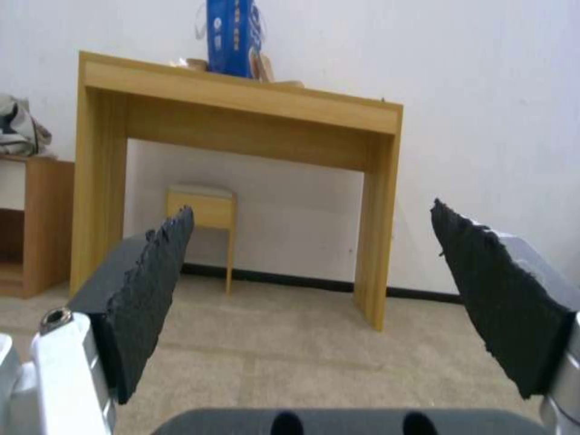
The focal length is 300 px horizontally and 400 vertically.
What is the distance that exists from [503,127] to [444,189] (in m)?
0.466

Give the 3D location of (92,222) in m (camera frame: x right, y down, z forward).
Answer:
(-0.903, 0.015, 1.336)

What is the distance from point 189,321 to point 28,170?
0.793 m

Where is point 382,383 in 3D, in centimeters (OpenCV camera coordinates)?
(31.0, 42.0, 99.4)

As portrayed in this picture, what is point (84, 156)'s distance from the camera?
1.255m

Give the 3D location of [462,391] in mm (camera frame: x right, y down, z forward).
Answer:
(592, 447, 1009)

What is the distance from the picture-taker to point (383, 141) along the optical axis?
144.2cm

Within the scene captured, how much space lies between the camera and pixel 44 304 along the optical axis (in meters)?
1.191

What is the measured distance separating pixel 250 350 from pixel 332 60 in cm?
131.2

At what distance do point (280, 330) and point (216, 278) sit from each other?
0.628 metres

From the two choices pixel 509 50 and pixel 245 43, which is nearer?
pixel 245 43

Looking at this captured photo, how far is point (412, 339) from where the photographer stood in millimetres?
1327

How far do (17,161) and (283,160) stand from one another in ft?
3.952

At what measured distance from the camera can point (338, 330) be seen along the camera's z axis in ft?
4.299

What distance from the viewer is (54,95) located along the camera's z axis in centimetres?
165.5

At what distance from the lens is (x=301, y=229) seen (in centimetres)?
179.2

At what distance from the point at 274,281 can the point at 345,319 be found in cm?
51.0

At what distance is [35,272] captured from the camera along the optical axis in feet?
4.055

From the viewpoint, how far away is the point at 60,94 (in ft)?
5.436

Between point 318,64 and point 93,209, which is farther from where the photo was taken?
point 318,64
